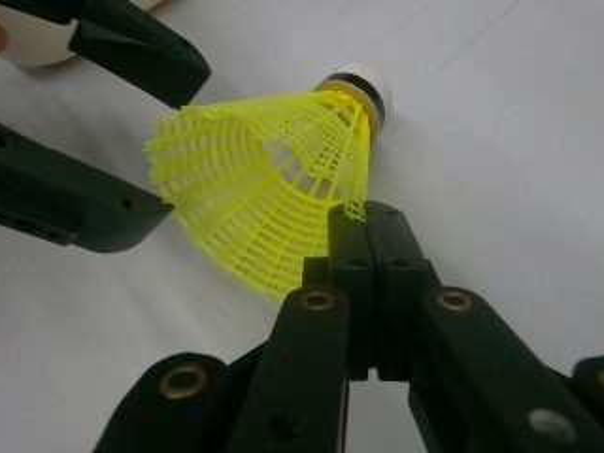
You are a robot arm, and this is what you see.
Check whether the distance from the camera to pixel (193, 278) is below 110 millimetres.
No
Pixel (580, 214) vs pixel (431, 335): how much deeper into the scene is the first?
66 millimetres
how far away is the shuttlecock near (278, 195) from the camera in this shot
130 millimetres
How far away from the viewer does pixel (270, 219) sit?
126 millimetres
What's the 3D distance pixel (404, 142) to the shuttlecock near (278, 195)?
59 millimetres
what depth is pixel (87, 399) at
132 millimetres
